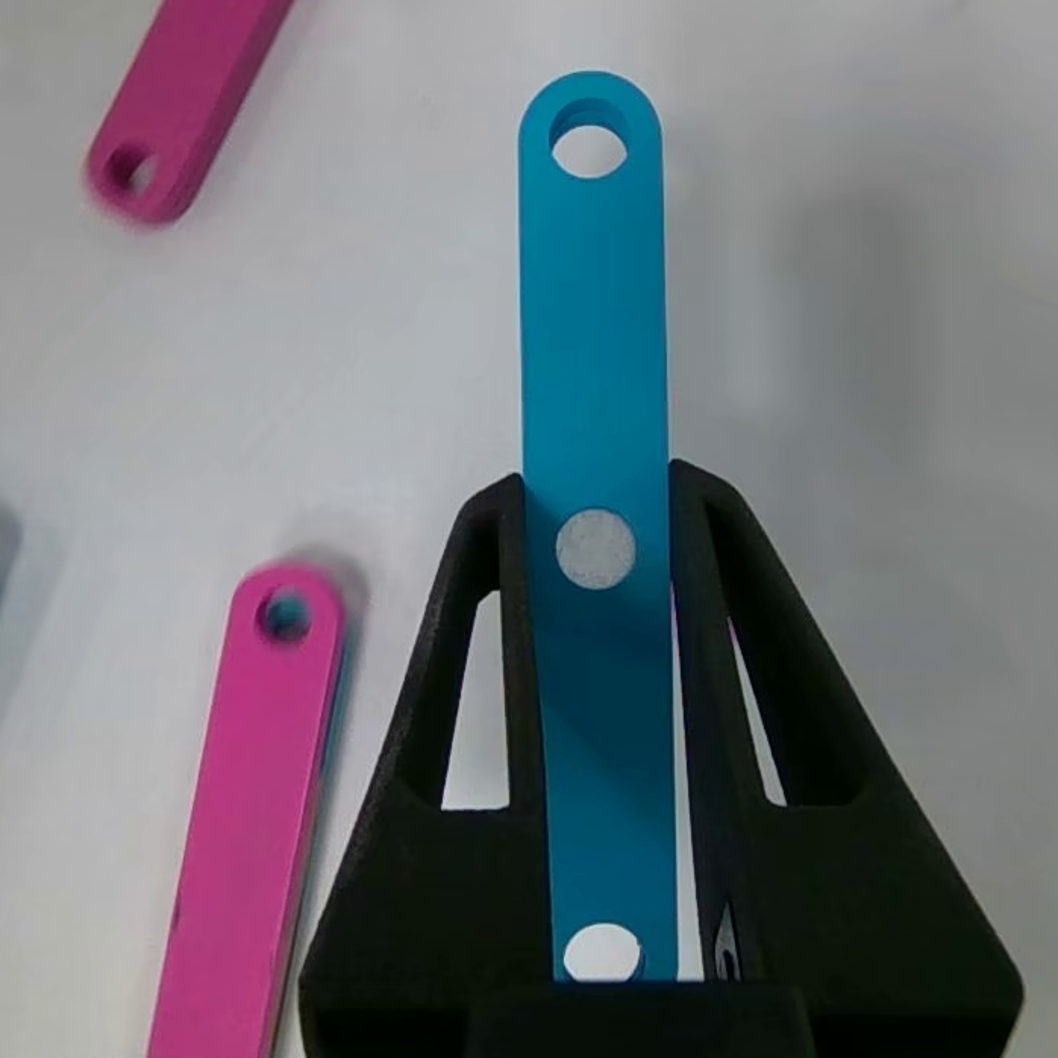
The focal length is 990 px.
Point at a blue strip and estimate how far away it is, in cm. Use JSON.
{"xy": [590, 219], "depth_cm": 12.7}
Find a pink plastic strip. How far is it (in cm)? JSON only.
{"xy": [240, 888], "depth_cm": 16.5}
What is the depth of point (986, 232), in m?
0.164
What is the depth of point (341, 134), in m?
0.177
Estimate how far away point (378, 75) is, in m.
0.177
